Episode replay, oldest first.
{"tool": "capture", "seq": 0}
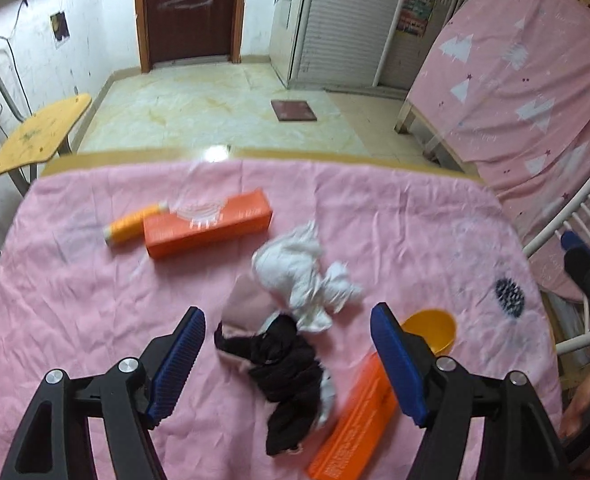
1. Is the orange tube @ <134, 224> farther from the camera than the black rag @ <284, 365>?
Yes
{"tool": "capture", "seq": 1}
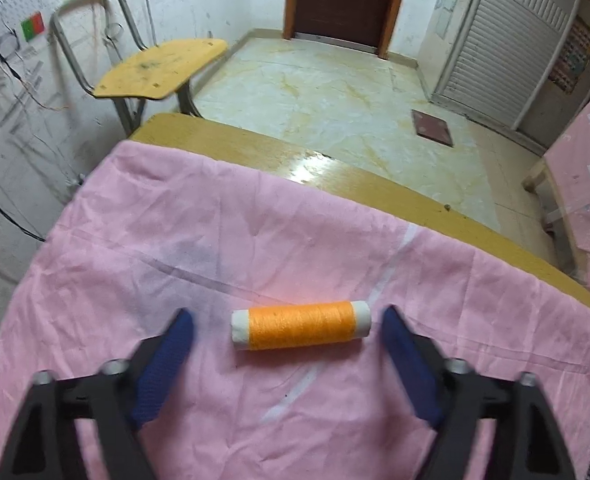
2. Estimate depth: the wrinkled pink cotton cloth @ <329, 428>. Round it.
4 in
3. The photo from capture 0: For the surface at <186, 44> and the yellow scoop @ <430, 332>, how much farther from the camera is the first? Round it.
65 in
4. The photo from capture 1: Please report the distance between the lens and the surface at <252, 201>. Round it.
6 in
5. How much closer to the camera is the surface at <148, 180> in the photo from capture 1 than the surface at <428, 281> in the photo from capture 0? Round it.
3 in
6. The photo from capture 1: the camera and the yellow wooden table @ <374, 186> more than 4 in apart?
Yes
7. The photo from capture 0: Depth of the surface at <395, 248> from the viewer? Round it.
9 in
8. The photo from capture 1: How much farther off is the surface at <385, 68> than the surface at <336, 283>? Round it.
66 in
